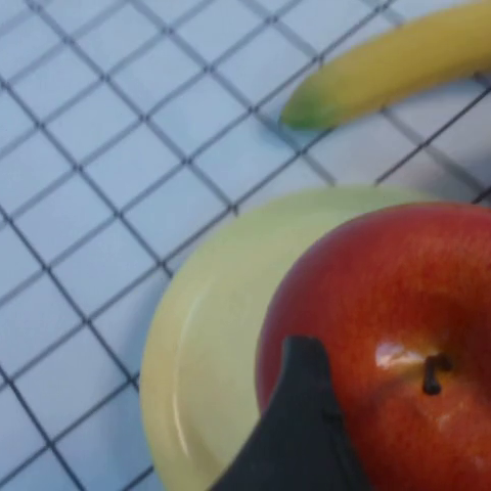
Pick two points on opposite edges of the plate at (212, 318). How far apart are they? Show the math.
Physical span ≈ 14.9 cm
Opposite edges: (147, 441), (341, 186)
Apparent span = sqrt((341 - 147)^2 + (441 - 186)^2) = 320 px
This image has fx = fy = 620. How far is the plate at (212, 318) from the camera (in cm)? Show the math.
Distance from the camera = focal length * physical span / apparent span = 620 * 14.9 / 320 = 28.9 cm
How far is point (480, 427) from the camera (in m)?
0.112
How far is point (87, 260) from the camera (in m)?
0.328
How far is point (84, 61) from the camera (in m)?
0.375
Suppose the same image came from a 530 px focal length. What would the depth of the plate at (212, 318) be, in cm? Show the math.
Distance from the camera = focal length * physical span / apparent span = 530 * 14.9 / 320 = 24.7 cm
